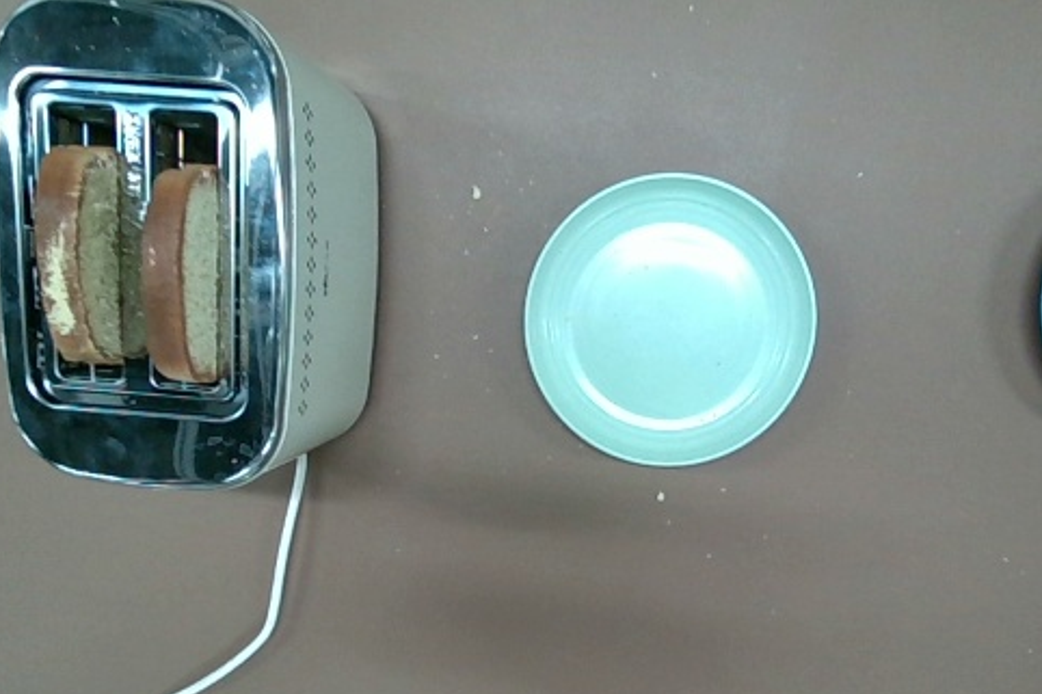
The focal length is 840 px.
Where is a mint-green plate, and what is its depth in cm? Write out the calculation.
Pixel: (671, 312)
Edges: (671, 174), (671, 465)
Span in pixels = 465 - 174 = 291 px
True span ≈ 19.9 cm
Depth = focal length × true span / span in pixels = 840 × 19.9 / 291 = 57.4 cm
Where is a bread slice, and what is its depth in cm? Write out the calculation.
Pixel: (184, 221)
Edges: (182, 381), (186, 167)
Span in pixels = √((186 - 182)² + (381 - 167)²) = 214 px
True span ≈ 10.1 cm
Depth = focal length × true span / span in pixels = 840 × 10.1 / 214 = 39.6 cm
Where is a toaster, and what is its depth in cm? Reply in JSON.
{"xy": [137, 68], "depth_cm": 40.4}
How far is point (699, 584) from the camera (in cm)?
63.2
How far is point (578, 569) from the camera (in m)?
0.63
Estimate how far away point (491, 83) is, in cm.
57.1
